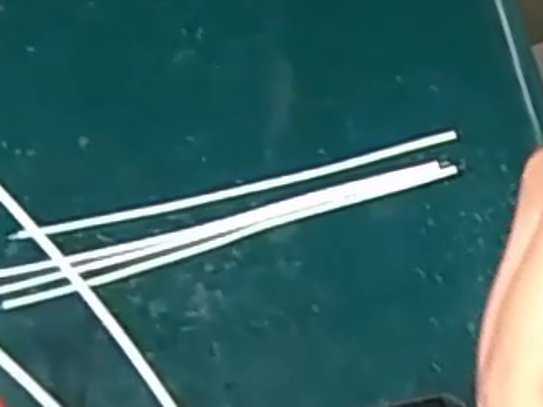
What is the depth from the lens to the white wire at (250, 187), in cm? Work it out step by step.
Opposite edges: (48, 235), (458, 136)
Physical size across the view ≈ 13.4 cm
Size in pixels = √((458 − 48)² + (235 − 136)²) = 422 px
Focal length ≈ 990 px
Depth = focal length × physical size / size in pixels = 990 × 13.4 / 422 = 31.4 cm
